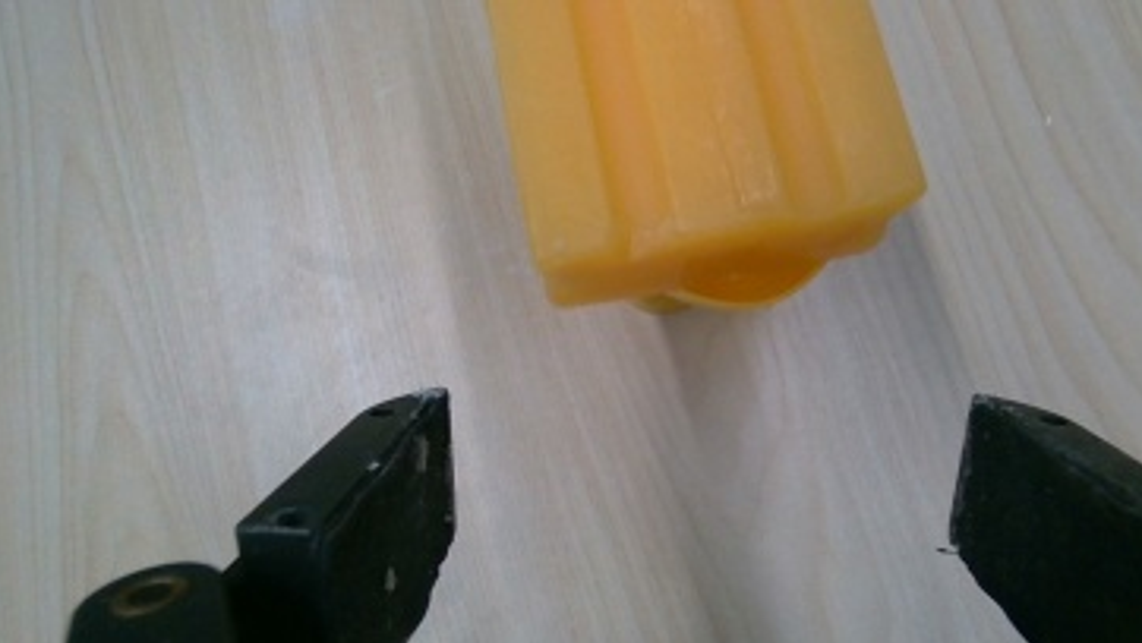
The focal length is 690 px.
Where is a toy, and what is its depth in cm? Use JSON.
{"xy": [701, 143], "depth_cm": 12.1}
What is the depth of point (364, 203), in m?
0.210
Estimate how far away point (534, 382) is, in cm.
20.1
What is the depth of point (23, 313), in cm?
20.3
